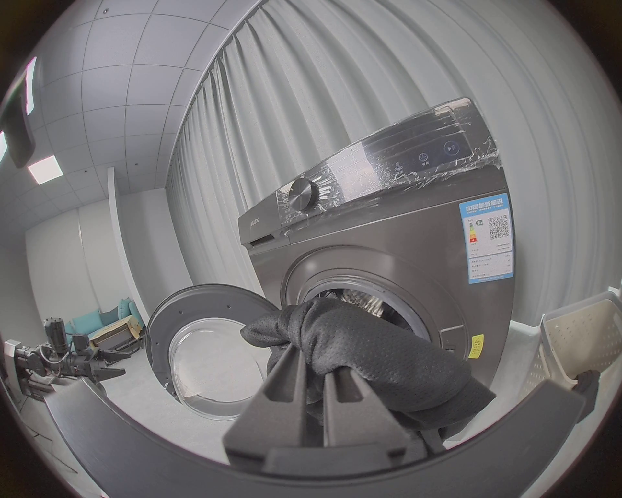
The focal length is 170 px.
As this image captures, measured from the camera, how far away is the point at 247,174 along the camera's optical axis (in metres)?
1.173

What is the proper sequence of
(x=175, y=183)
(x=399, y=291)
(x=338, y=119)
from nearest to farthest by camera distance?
1. (x=399, y=291)
2. (x=338, y=119)
3. (x=175, y=183)

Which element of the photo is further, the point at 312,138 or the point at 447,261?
the point at 312,138

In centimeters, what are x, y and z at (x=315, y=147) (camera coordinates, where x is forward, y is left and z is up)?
(86.9, -2.2, 57.1)

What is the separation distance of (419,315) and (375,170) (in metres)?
0.245

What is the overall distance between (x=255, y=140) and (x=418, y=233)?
4.066ft

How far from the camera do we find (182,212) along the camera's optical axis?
2626mm

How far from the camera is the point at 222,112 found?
1169 mm

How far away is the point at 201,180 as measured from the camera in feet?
5.605

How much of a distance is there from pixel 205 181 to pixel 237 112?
913 millimetres

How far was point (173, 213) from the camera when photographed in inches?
127.97

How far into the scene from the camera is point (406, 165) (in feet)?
0.605

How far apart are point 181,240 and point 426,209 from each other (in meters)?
4.306

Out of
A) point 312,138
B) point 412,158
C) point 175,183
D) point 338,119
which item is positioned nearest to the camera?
point 412,158

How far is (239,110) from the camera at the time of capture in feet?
3.393

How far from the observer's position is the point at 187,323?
1.155ft

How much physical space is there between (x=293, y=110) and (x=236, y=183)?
2.416 feet

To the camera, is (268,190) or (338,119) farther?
(268,190)

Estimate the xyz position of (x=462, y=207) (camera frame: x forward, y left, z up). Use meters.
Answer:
(0.160, -0.187, 0.050)

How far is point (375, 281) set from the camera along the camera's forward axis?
0.280 metres

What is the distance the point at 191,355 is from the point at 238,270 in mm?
1395

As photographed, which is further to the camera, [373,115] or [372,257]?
[373,115]

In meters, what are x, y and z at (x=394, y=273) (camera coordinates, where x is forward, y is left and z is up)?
(0.251, -0.134, -0.041)
